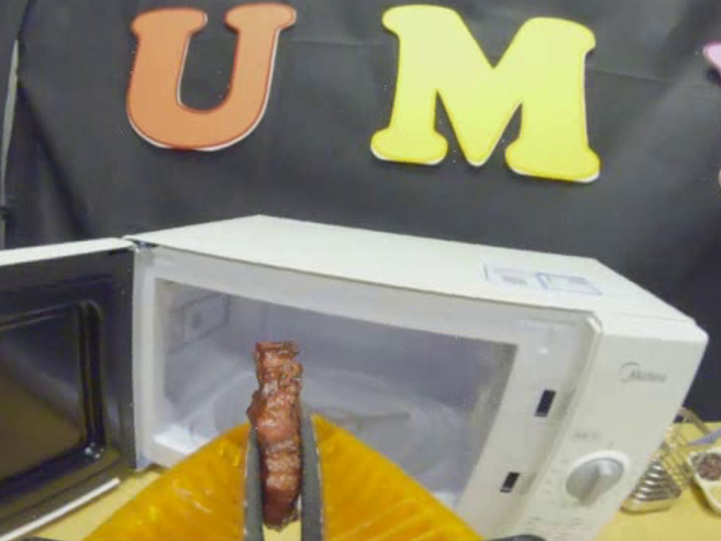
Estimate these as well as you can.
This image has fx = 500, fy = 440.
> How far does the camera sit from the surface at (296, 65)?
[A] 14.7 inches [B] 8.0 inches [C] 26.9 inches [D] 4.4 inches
[C]
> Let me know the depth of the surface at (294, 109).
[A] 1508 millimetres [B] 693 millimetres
[B]
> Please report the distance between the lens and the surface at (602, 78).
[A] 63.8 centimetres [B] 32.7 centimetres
[A]
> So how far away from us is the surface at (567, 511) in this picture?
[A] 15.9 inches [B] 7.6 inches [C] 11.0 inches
[C]
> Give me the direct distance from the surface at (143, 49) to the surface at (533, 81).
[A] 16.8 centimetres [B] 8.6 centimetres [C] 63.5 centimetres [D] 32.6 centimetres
[C]
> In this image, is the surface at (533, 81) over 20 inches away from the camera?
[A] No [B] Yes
[B]
